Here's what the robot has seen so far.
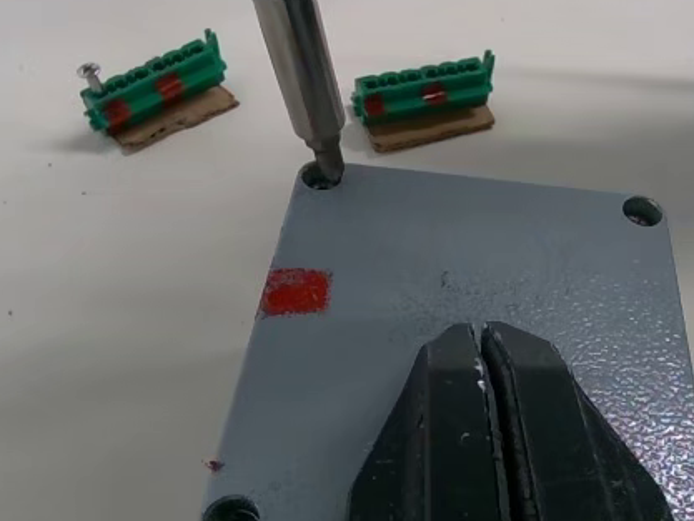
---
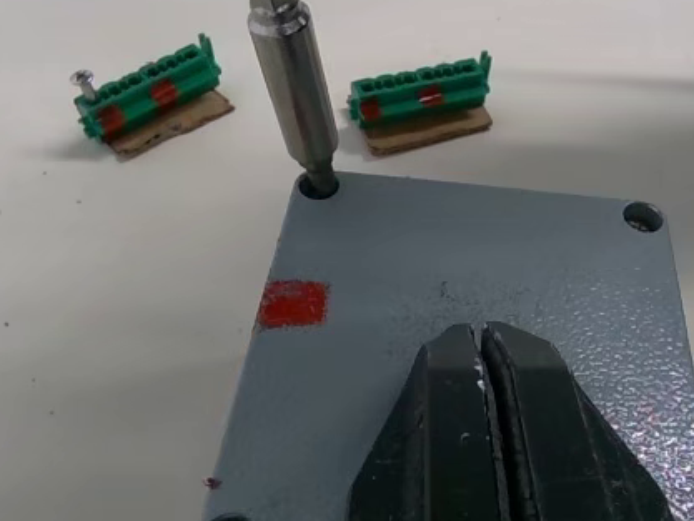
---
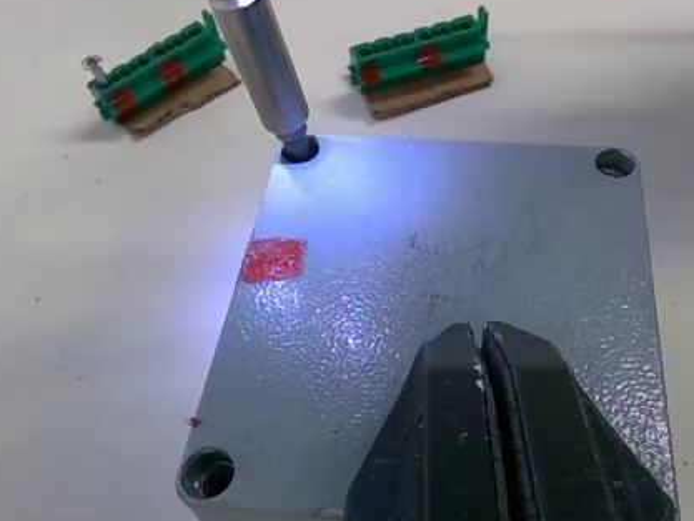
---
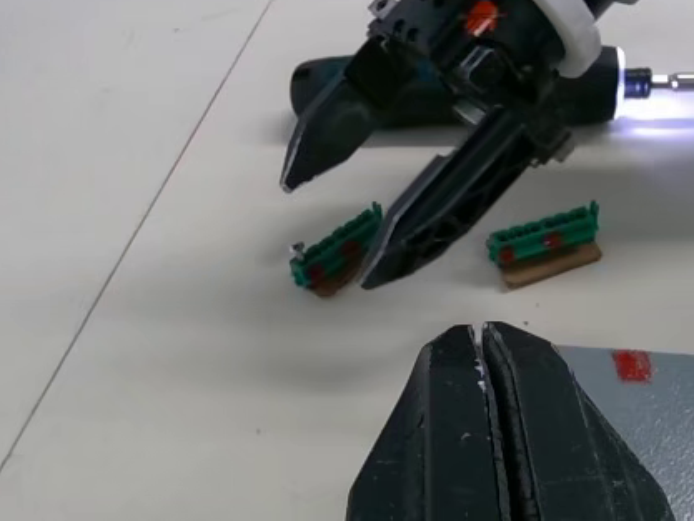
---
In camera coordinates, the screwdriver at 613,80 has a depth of 31.8 cm.
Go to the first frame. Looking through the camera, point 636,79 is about 23.3 cm away.
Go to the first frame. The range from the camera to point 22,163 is 21.4 cm.
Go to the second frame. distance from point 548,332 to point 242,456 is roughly 5.4 cm
